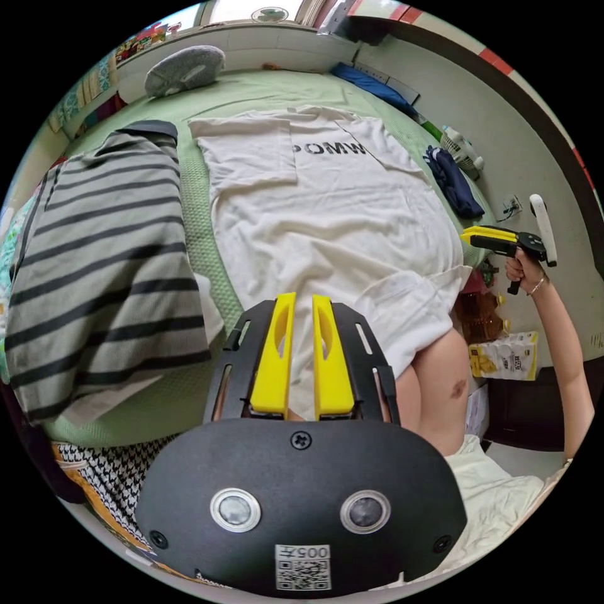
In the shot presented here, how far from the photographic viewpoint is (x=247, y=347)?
0.082 metres

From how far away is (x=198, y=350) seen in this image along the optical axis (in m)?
0.172

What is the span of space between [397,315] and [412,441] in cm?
25.0

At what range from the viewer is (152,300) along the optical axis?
5.27 inches

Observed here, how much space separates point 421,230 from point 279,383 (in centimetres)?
44.4

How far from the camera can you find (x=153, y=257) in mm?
139

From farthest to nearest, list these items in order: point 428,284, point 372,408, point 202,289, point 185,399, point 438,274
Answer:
point 438,274
point 428,284
point 185,399
point 202,289
point 372,408

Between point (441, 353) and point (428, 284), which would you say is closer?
point (441, 353)

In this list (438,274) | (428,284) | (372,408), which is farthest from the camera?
(438,274)

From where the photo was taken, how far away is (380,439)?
45mm

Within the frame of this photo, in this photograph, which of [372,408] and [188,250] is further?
[188,250]

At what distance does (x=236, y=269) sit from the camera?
0.833ft

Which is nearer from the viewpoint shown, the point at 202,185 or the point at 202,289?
the point at 202,289

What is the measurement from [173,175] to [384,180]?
0.441 metres

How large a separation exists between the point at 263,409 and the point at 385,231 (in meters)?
0.366

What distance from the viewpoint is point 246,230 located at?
0.264 meters

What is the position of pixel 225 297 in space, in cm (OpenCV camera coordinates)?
(-11.9, -1.2, 24.8)

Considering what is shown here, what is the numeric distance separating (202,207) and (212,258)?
4.18 inches

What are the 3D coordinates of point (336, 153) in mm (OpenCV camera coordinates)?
(78, -374, 336)

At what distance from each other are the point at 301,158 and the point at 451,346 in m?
0.486

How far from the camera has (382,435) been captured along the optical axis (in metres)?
0.046

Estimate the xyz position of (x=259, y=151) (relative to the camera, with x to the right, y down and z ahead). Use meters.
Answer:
(-0.102, -0.344, 0.299)

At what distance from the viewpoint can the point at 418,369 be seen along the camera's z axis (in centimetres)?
26.1
